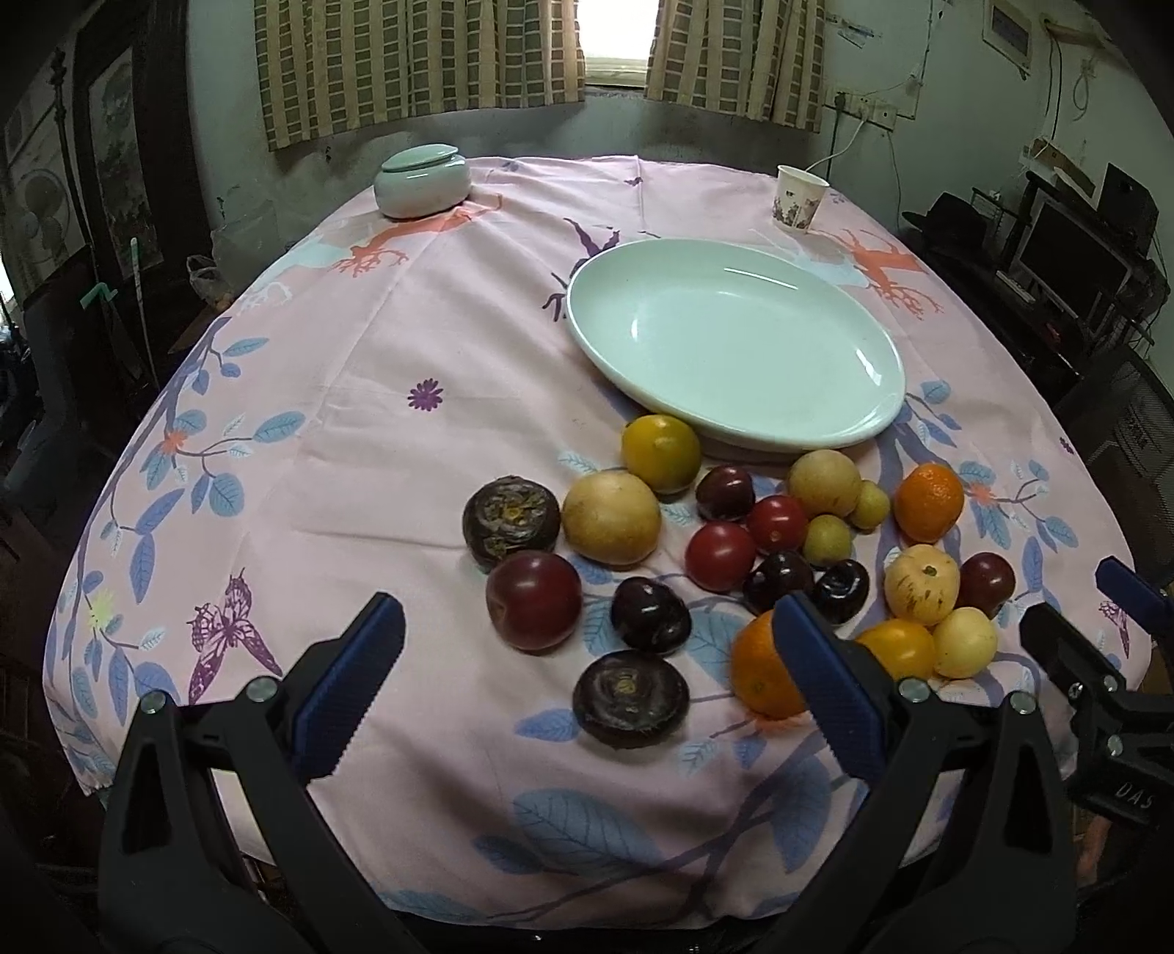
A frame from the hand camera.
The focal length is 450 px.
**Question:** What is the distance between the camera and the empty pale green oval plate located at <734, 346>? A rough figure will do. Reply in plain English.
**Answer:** The empty pale green oval plate located at <734, 346> lies at roughly 12 inches from the camera.

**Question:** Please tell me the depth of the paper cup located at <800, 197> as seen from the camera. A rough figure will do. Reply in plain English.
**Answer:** Relative to the camera, the paper cup located at <800, 197> sits at a depth of 18 inches.

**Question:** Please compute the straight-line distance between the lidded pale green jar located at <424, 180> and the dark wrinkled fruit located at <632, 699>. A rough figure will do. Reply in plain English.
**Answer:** distance from the lidded pale green jar located at <424, 180> to the dark wrinkled fruit located at <632, 699> is roughly 24 inches

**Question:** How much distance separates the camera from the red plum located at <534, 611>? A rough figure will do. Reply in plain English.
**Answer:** The distance between the lens and the red plum located at <534, 611> is 6 inches.

